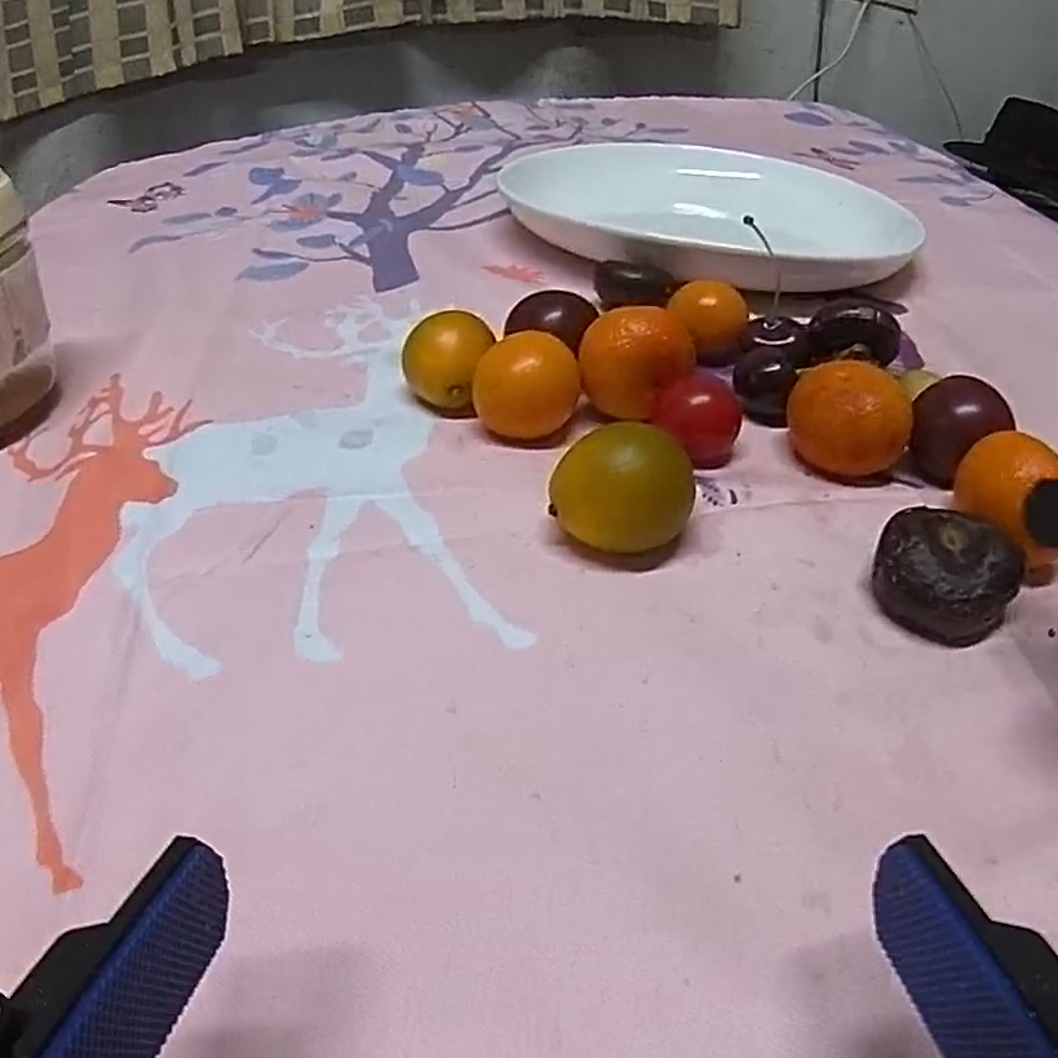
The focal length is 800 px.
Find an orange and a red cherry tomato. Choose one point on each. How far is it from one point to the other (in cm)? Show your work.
Orange: pixel (634, 349), depth ≈ 26.2 cm
Red cherry tomato: pixel (699, 407), depth ≈ 25.4 cm
Gap across the image ≈ 3.1 cm
Depth gap = 26.2 − 25.4 = 0.8 cm
Straight-line distance = √(gap across the image² + depth gap²) = √(3.1² + 0.8²) = 3.2 cm
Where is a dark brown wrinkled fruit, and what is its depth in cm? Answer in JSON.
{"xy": [943, 576], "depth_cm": 19.9}
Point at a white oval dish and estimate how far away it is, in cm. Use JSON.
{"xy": [656, 203], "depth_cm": 47.3}
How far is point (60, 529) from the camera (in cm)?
24.4
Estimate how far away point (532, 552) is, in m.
0.232
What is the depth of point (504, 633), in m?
0.209
